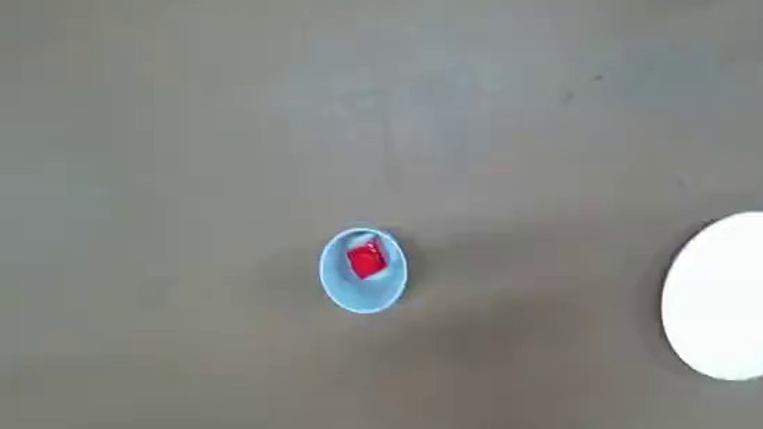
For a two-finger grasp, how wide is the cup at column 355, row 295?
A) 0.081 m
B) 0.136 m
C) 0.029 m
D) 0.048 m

A)

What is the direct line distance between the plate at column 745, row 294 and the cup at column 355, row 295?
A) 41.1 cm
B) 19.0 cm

A)

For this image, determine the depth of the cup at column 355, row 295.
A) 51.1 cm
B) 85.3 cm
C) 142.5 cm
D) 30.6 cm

A)

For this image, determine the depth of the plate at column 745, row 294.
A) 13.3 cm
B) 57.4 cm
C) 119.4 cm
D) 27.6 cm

B)

